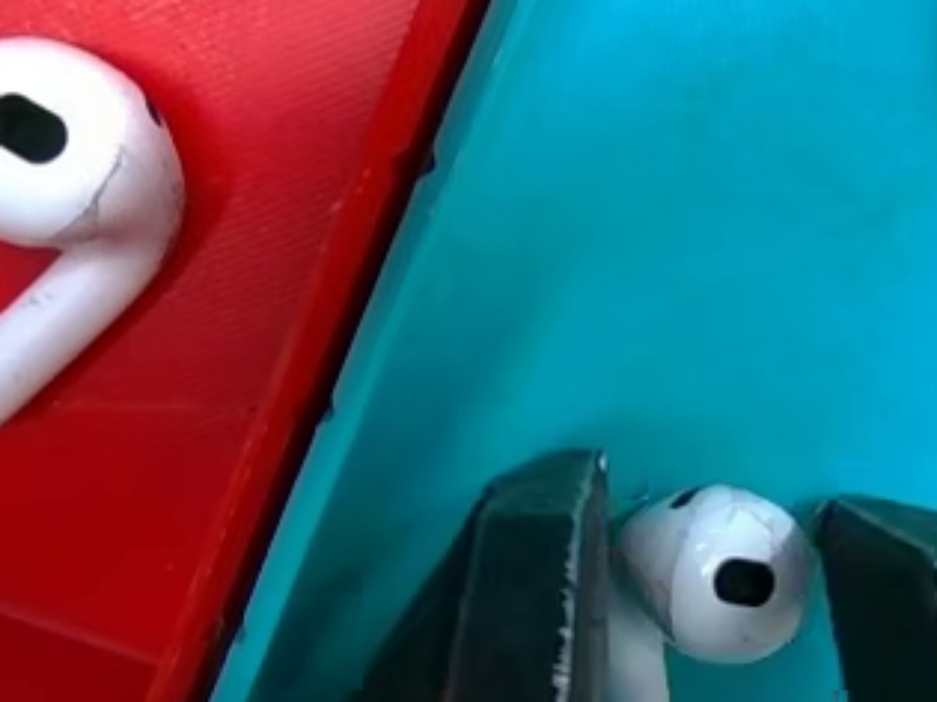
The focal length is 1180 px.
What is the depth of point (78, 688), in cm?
9.8
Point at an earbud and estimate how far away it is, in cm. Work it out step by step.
Pixel: (49, 153)
Edges: (42, 39), (67, 363)
Size in pixels = √((67 − 42)² + (363 − 39)²) = 325 px
Physical size ≈ 2.4 cm
Depth = focal length × physical size / size in pixels = 1180 × 2.4 / 325 = 8.7 cm
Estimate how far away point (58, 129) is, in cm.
8.1
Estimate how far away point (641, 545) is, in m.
0.097
